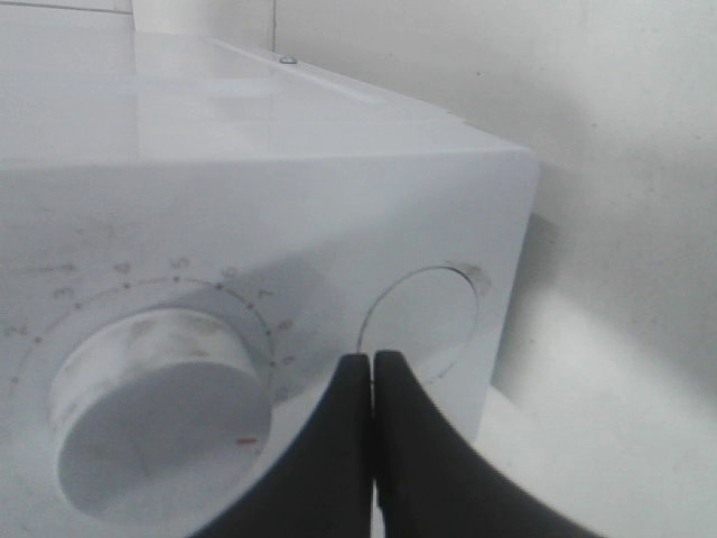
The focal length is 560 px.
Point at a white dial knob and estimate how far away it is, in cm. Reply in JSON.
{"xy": [158, 416], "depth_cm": 9.5}
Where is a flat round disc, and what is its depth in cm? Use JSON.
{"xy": [420, 325], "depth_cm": 13.7}
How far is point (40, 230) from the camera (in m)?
0.09
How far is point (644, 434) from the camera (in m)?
0.14
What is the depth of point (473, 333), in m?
0.15
